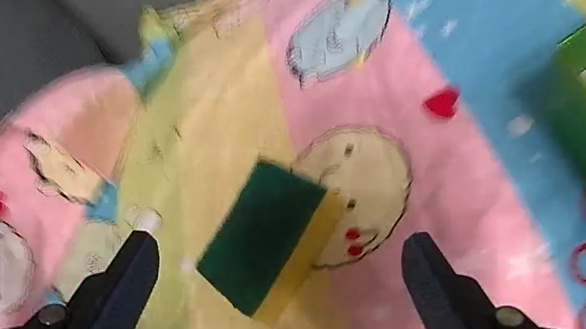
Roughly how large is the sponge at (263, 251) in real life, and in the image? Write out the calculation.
Physical size ≈ 8.8 cm
Edge pixels: (232, 305), (308, 176)
Apparent size = sqrt((308 - 232)^2 + (305 - 176)^2) = 150 px
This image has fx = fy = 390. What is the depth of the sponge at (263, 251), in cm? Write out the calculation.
Depth = focal length * physical size / apparent size = 390 * 8.8 / 150 = 22.9 cm
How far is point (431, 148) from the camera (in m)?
0.216
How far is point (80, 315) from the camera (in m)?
0.071
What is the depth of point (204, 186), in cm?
31.0
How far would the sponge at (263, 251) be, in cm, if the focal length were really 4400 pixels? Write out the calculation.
Depth = focal length * physical size / apparent size = 4400 * 8.8 / 150 = 258.1 cm
